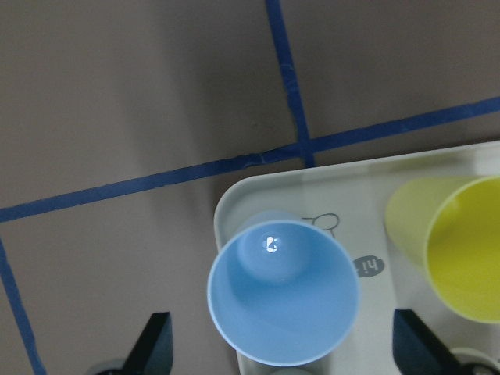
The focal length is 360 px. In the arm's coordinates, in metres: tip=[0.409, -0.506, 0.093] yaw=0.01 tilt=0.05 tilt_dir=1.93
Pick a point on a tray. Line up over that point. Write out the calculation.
Tray: at (342, 198)
Where the gripper would land: (273, 262)
Gap right in the image: about 0.049 m
Gap up in the image: about 0.043 m
Image right, in the arm's axes = (cos(yaw), sin(yaw)) = (cos(0.01), sin(0.01)) = (1.000, 0.010)
Image up, in the arm's axes = (-sin(yaw), cos(yaw)) = (-0.010, 1.000)
Move = gap right * image right + gap up * image up = 0.049 * (1.000, 0.010) + 0.043 * (-0.010, 1.000) = (0.049, 0.043) m
Goal = tip + move = (0.409, -0.506) + (0.049, 0.043) = (0.458, -0.463) m
Distance to move = sqrt(0.049^2 + 0.043^2) = 0.065 m
Lined up before the move (within 0.02 m)? 0.065 >= 0.02, so no
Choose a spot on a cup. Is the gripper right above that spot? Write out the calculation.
Cup: at (450, 241)
Where the gripper would land: (273, 262)
Gap right in the image: about 0.115 m
Gap up in the image: about 0.015 m
Image right, in the arm's axes = (cos(yaw), sin(yaw)) = (cos(0.01), sin(0.01)) = (1.000, 0.010)
Image up, in the arm's axes = (-sin(yaw), cos(yaw)) = (-0.010, 1.000)
Move = gap right * image right + gap up * image up = 0.115 * (1.000, 0.010) + 0.015 * (-0.010, 1.000) = (0.115, 0.016) m
Goal = tip + move = (0.409, -0.506) + (0.115, 0.016) = (0.524, -0.490) m
Distance to move = sqrt(0.115^2 + 0.016^2) = 0.116 m
Lined up (within 0.02 m)? 0.116 >= 0.02, so no
